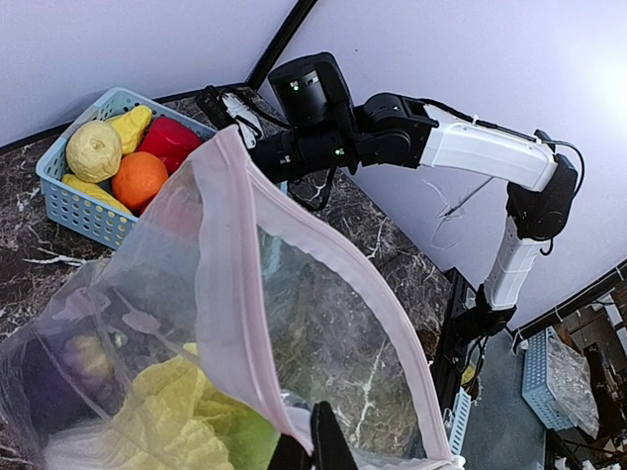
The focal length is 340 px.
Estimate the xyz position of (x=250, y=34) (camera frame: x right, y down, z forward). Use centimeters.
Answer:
(-13.8, -45.1, 66.3)

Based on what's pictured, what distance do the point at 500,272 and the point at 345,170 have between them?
0.450m

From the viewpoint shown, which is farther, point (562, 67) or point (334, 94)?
point (562, 67)

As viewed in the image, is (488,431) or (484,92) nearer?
(488,431)

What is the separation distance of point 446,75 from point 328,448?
29.87 inches

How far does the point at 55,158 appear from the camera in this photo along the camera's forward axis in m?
0.293

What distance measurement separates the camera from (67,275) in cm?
30.5

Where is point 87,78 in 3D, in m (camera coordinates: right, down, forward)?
(-0.344, -0.240, 0.401)

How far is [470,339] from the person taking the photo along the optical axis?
2.074 feet

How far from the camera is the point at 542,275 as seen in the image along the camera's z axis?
73.1cm

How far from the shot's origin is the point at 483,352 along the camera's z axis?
2.120 ft

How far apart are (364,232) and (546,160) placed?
0.403 metres

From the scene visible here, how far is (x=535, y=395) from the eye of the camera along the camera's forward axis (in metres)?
0.658

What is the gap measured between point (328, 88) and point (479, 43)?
0.505 metres

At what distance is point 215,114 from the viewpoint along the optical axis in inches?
14.12

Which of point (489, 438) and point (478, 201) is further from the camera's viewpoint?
point (478, 201)

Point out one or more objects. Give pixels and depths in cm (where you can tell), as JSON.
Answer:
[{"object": "pale wrinkled ball", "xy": [93, 149], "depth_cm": 30.3}, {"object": "red pepper", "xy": [169, 142], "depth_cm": 40.9}, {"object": "pink zipper", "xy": [228, 325]}, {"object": "dark purple eggplant", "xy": [50, 368], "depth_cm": 22.7}]

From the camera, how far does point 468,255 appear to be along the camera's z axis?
2.675ft
